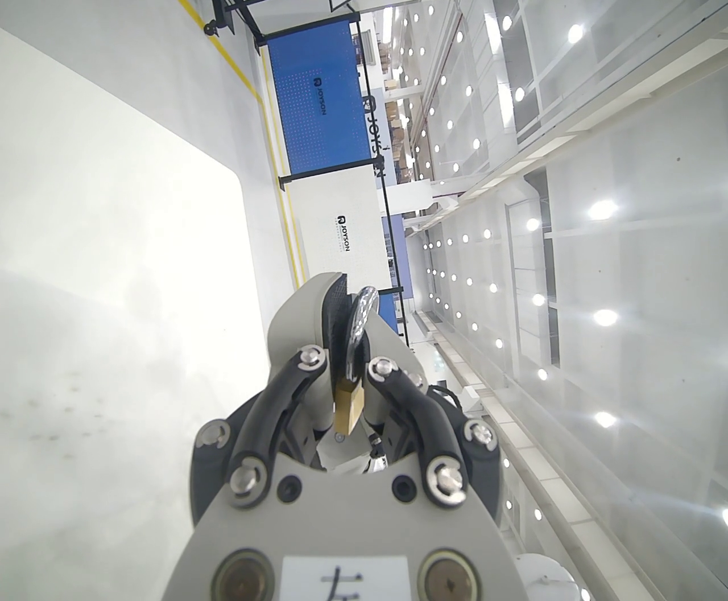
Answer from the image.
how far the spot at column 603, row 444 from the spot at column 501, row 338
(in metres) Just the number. 3.51
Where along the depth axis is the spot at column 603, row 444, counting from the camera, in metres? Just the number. 5.52
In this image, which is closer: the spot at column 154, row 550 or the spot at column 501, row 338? spot at column 154, row 550
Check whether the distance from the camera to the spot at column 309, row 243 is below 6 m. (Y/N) Y
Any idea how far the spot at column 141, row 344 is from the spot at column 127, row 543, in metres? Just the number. 0.20
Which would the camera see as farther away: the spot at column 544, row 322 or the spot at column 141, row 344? spot at column 544, row 322
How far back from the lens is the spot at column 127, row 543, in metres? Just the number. 0.25
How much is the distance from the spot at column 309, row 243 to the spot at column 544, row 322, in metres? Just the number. 6.54
